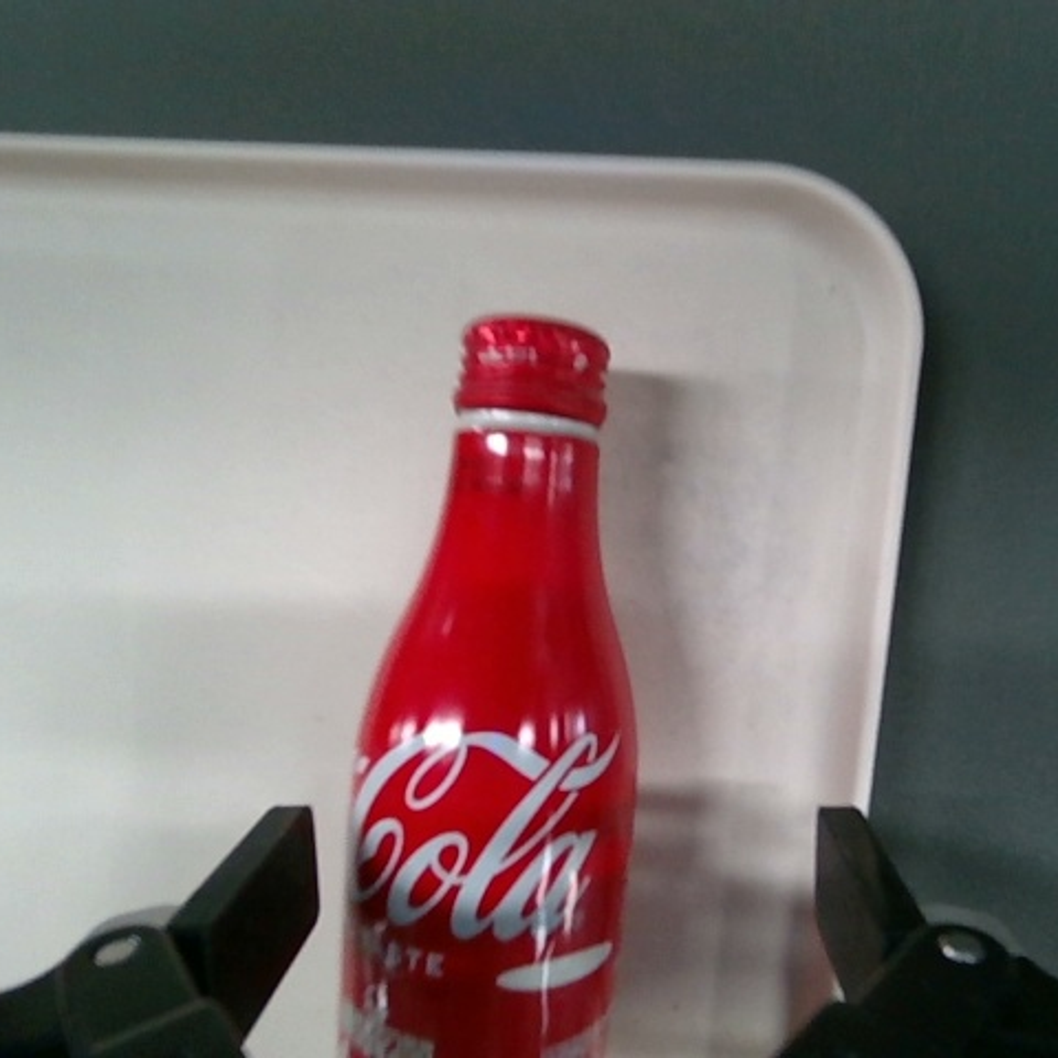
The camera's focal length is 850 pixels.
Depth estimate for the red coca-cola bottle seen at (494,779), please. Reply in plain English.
In camera coordinates, the red coca-cola bottle seen at (494,779) has a depth of 0.139 m.
